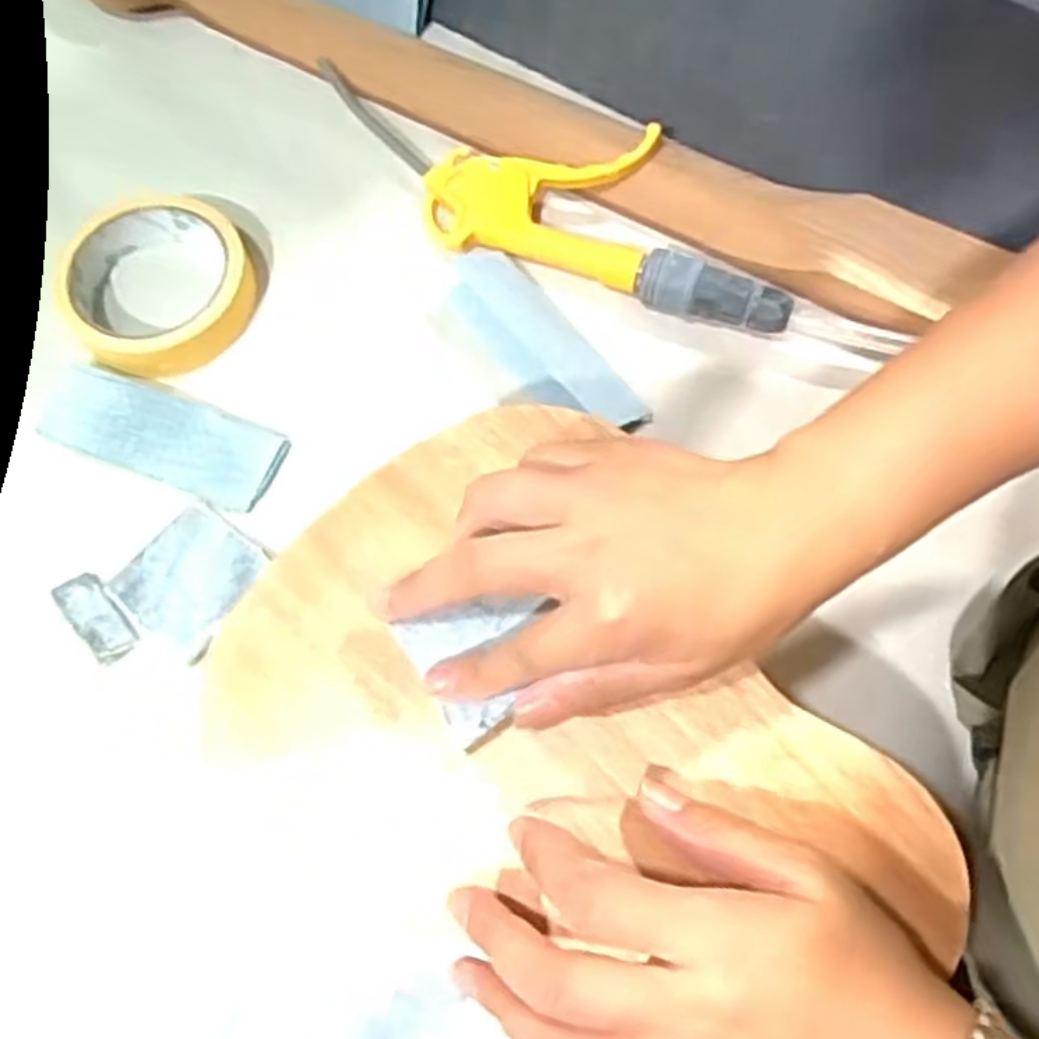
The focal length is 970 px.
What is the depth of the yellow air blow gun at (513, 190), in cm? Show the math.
Endpoints: (320, 65), (786, 329)
Physical size ≈ 27.8 cm
Size in the image = √((786 - 320)² + (329 - 65)²) = 536 px
Depth = focal length × physical size / size in the image = 970 × 27.8 / 536 = 50.3 cm
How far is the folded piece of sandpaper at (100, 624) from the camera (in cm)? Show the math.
Endpoints: (68, 580), (123, 657)
Physical size ≈ 4.1 cm
Size in the image = √((123 - 68)² + (657 - 580)²) = 95 px
Depth = focal length × physical size / size in the image = 970 × 4.1 / 95 = 41.9 cm
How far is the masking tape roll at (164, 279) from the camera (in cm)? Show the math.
Endpoints: (53, 288), (262, 287)
Physical size ≈ 10.5 cm
Size in the image = √((262 - 53)² + (288 - 287)²) = 209 px
Depth = focal length × physical size / size in the image = 970 × 10.5 / 209 = 48.7 cm
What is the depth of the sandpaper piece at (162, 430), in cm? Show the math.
Endpoints: (53, 391), (272, 481)
Physical size ≈ 11.2 cm
Size in the image = √((272 - 53)² + (481 - 391)²) = 237 px
Depth = focal length × physical size / size in the image = 970 × 11.2 / 237 = 45.8 cm
